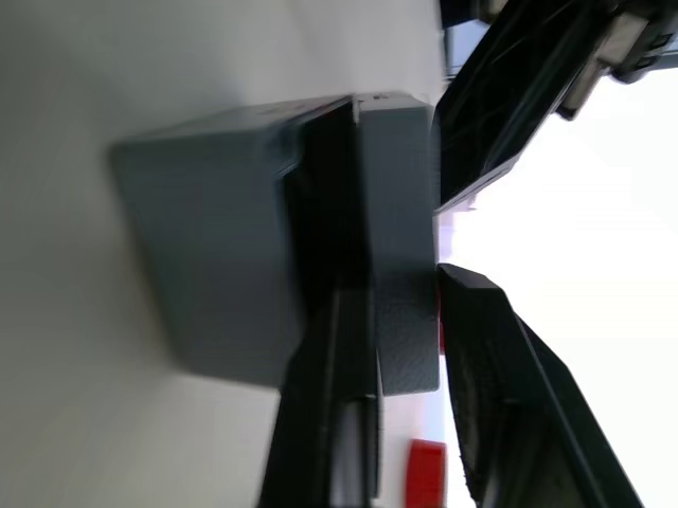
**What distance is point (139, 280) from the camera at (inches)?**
4.0 in.

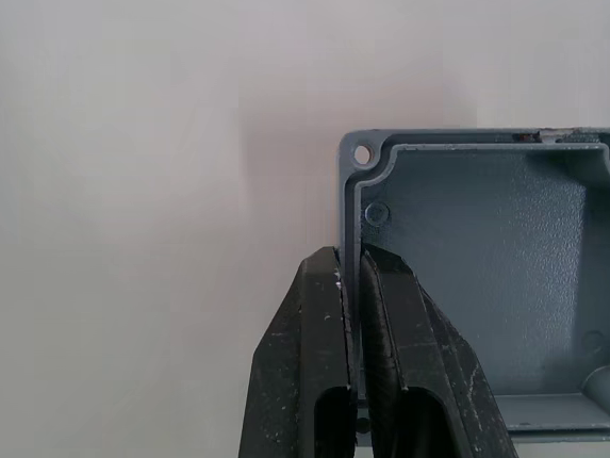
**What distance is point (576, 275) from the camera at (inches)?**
3.9 in.

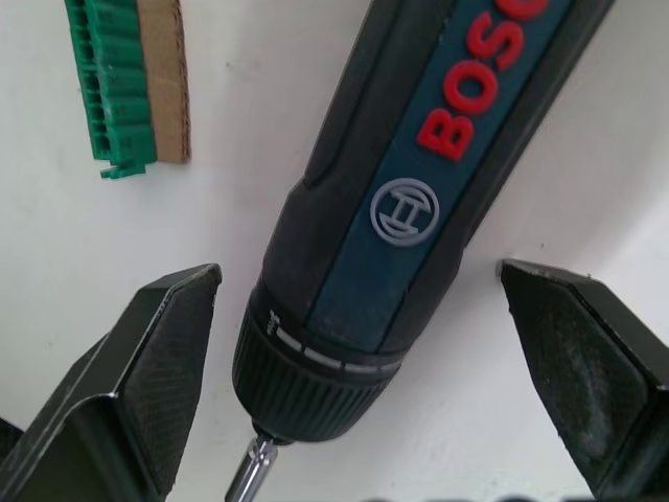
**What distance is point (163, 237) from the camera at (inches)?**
5.1 in.

